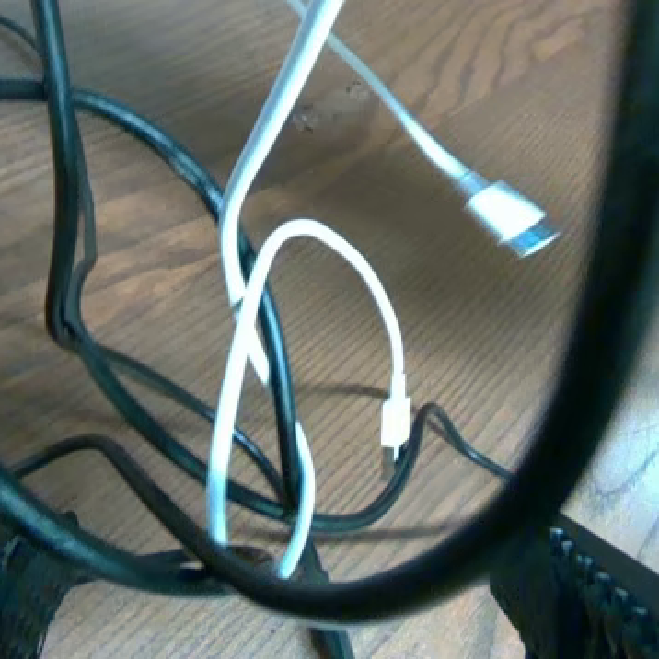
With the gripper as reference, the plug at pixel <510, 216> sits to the right.
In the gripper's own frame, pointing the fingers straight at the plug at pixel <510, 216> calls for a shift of 14.3 centimetres right and 3.2 centimetres down.
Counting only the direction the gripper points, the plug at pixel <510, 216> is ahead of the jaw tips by 30.6 centimetres.
